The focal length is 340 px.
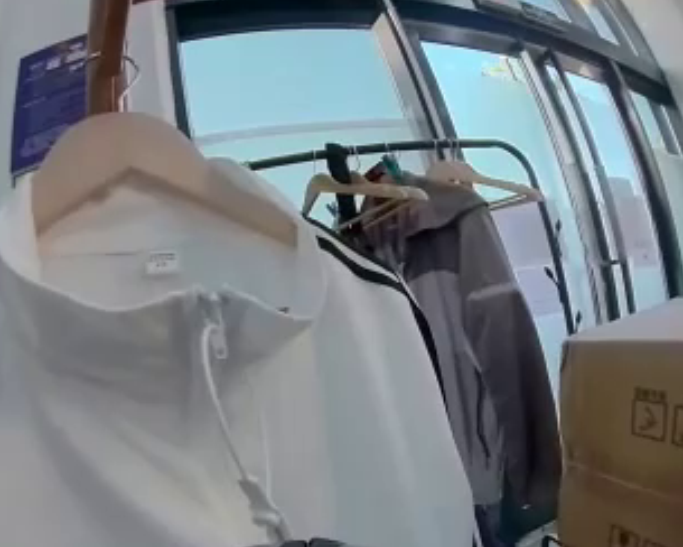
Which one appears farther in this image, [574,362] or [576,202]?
[576,202]

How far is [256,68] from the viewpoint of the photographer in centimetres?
137.0

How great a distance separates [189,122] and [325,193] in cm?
74.4

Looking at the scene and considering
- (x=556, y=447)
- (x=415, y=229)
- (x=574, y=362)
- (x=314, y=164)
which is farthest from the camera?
(x=314, y=164)

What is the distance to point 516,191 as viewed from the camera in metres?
0.80

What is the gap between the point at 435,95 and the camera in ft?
4.55

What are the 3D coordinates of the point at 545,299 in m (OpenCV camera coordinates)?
(0.849, 0.071, 1.324)

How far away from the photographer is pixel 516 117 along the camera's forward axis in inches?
62.90

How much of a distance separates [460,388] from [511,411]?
5.53 inches

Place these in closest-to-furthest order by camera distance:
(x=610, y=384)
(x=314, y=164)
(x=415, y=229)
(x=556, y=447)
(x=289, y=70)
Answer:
(x=610, y=384) < (x=556, y=447) < (x=415, y=229) < (x=314, y=164) < (x=289, y=70)

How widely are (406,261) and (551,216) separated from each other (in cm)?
53.3

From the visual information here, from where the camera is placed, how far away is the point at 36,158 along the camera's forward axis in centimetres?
72.2

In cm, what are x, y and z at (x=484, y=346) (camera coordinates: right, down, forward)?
(29.0, 13.5, 64.6)

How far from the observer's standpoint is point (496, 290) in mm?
638

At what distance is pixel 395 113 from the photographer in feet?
4.74

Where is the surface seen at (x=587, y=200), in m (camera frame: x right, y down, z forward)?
(1.196, -0.414, 1.531)

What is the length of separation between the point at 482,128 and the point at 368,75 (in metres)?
0.55

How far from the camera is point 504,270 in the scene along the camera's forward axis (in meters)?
0.65

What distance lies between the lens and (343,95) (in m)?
1.42

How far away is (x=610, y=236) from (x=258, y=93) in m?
1.73

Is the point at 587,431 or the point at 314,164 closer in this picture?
the point at 587,431

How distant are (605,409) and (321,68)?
5.187ft

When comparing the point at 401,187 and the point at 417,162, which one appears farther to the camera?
the point at 417,162
